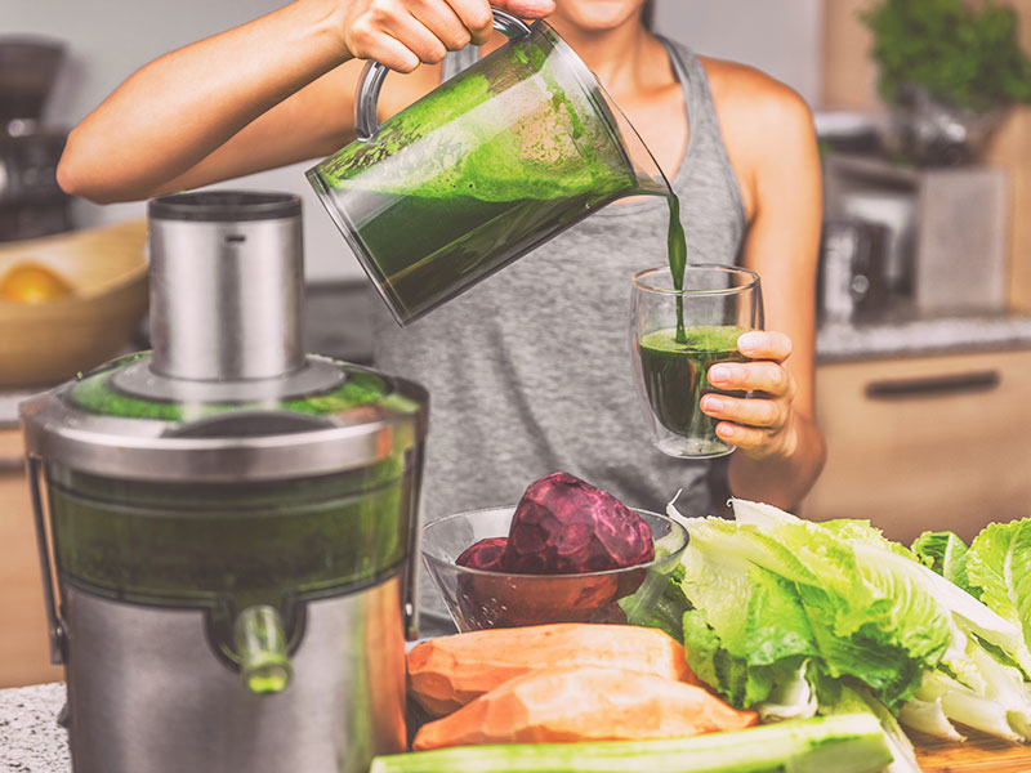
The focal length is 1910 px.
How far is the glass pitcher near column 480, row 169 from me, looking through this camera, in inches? 46.0 inches from the camera.
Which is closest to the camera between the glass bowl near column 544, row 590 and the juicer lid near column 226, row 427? The juicer lid is nearer the lens.
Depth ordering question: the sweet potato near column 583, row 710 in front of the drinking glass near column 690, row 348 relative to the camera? yep
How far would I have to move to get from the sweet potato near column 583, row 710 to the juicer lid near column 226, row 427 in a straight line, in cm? 27.1 centimeters or so.
